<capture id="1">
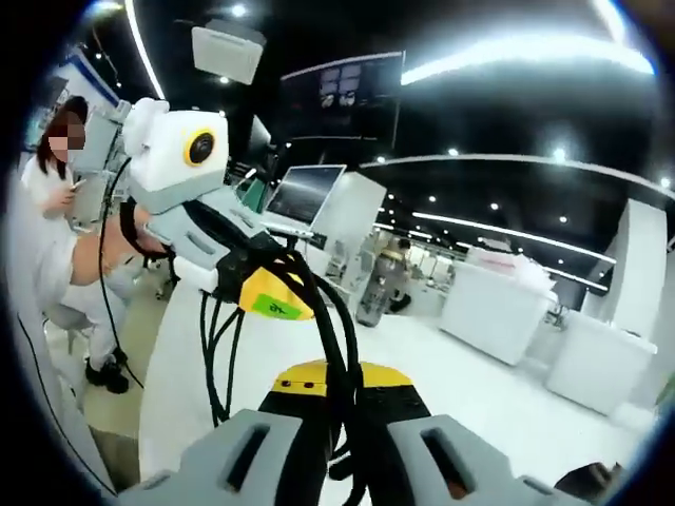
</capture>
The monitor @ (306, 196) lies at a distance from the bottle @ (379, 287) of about 0.404 m.
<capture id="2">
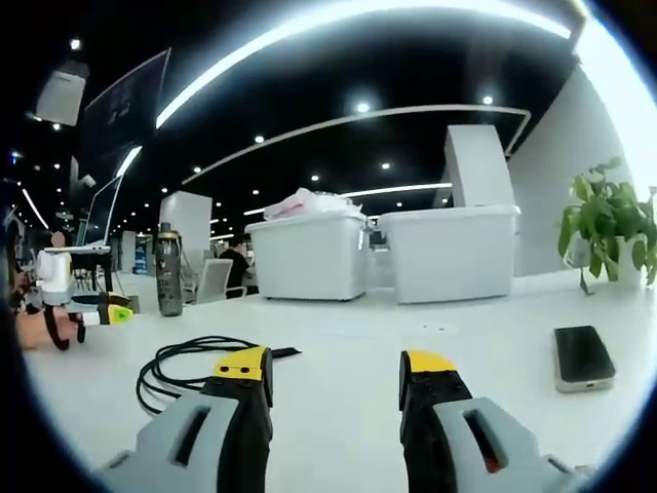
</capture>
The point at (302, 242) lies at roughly 0.685 m from the camera.
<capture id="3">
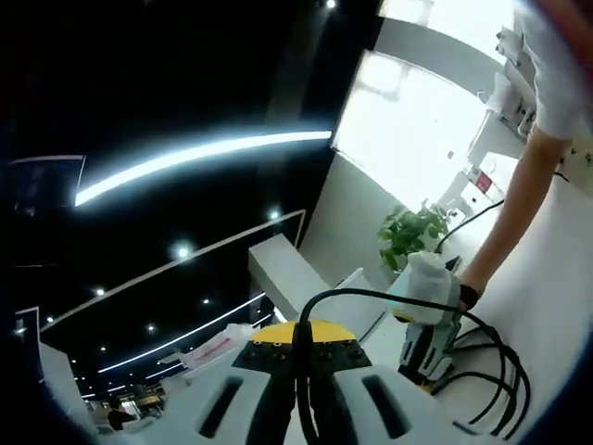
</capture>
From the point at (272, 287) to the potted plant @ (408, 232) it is 2.650 m.
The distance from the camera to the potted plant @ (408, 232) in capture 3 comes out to 0.854 m.
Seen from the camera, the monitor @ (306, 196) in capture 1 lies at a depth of 0.745 m.
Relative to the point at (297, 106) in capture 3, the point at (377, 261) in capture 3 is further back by 0.892 m.
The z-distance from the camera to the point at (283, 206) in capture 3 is 3.520 m.
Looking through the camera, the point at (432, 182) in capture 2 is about 4.814 m away.
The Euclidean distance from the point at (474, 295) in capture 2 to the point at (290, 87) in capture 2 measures 2.901 m.
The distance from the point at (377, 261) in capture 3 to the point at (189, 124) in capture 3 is 3.367 m.
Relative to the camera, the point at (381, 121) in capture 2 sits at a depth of 2.933 m.
